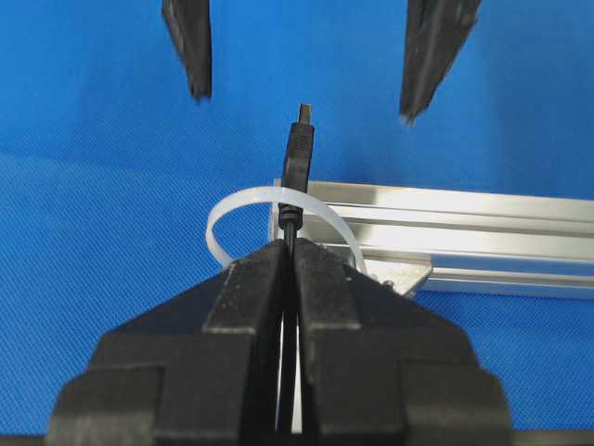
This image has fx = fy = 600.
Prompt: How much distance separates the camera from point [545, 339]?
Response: 23.1 centimetres.

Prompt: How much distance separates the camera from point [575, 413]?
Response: 21.5 centimetres.

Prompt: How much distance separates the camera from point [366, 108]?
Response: 29.3 centimetres.

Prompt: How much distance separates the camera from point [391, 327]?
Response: 9.4 centimetres.

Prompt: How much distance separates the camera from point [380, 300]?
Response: 10.6 centimetres.

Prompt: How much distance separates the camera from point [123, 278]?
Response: 22.6 centimetres.

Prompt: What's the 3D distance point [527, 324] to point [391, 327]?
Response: 16.0 centimetres.

